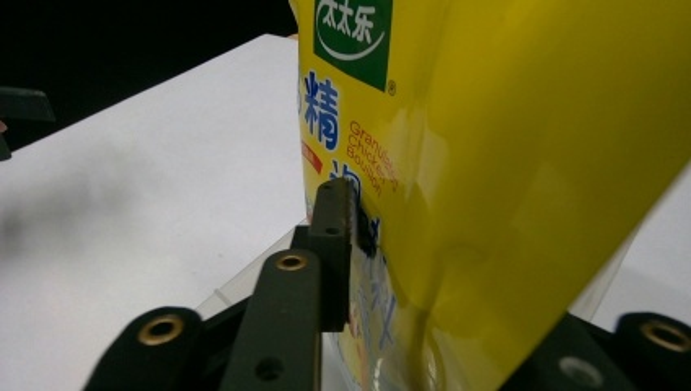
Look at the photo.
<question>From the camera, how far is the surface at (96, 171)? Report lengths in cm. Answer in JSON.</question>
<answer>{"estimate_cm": 40.1}</answer>
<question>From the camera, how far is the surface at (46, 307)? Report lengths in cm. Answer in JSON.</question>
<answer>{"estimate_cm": 26.9}</answer>
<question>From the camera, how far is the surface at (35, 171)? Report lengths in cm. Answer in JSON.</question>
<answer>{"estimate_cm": 42.6}</answer>
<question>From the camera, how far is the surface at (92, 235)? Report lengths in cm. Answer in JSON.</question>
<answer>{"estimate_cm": 32.2}</answer>
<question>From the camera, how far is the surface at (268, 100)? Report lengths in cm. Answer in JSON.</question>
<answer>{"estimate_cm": 45.3}</answer>
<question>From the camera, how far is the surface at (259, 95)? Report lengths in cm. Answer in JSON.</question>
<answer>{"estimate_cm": 46.7}</answer>
